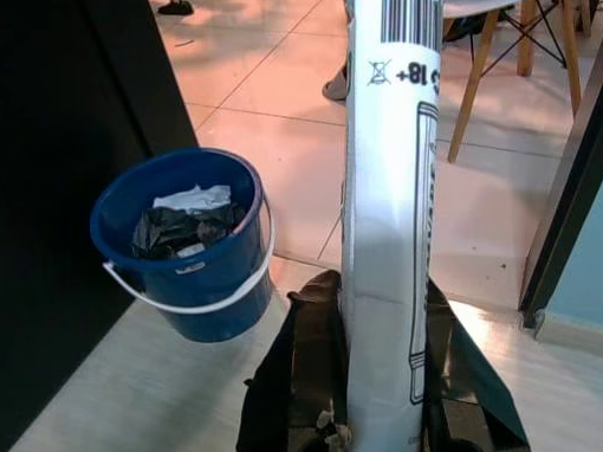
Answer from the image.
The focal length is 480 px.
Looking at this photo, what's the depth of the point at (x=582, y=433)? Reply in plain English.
The estimated depth of the point at (x=582, y=433) from the camera is 73.8 cm.
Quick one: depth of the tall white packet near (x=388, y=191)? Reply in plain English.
The z-distance from the camera to the tall white packet near (x=388, y=191) is 6.7 cm.
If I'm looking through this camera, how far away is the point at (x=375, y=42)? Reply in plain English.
The camera is separated from the point at (x=375, y=42) by 6.7 cm.
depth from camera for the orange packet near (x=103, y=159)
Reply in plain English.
I don't see any orange packet in this image.
